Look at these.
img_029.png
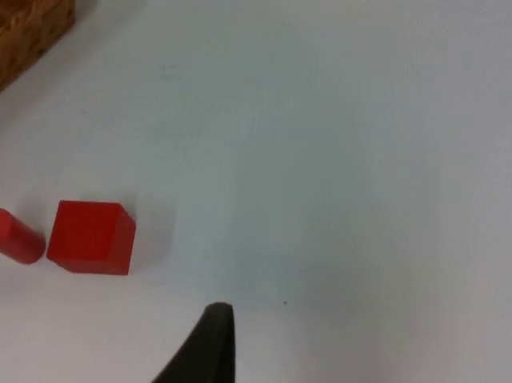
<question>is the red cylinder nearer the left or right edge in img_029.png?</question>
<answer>left</answer>
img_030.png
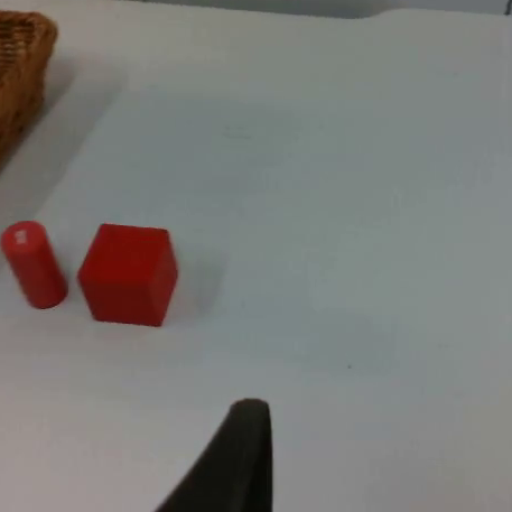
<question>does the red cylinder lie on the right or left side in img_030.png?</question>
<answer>left</answer>
